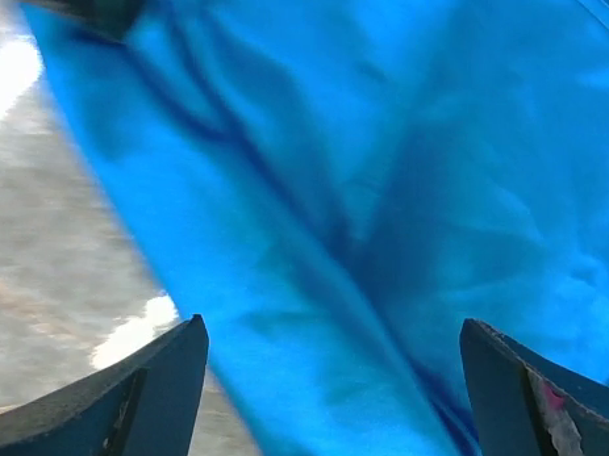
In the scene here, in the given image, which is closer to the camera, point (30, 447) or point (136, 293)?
point (30, 447)

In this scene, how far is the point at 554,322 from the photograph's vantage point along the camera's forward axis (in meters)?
0.22

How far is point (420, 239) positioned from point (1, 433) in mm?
156

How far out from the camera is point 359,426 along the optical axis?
0.624 feet

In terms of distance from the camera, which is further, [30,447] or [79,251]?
[79,251]

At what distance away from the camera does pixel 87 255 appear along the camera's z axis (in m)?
0.19

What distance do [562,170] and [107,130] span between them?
166 mm

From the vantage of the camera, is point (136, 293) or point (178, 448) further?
point (136, 293)

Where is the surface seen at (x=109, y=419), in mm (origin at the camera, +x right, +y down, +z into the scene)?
(-33, 33, 87)

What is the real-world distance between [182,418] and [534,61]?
6.64 inches

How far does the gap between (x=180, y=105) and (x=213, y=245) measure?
0.152 feet

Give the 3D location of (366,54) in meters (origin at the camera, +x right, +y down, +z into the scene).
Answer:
(0.021, -0.059, 0.178)

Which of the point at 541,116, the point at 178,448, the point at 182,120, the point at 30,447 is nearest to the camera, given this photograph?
the point at 30,447

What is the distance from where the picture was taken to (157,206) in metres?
0.17

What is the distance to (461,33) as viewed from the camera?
0.592ft

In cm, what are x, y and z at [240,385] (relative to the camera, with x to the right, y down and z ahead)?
(-2.4, 5.9, 18.9)

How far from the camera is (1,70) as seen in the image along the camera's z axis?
16.8 centimetres

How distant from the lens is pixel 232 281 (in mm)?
181

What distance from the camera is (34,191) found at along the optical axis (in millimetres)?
179

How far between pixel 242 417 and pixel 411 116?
0.13 m

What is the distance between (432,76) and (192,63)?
82 millimetres

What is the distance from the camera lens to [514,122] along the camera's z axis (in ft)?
0.63

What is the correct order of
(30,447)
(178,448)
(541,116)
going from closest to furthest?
(30,447)
(178,448)
(541,116)
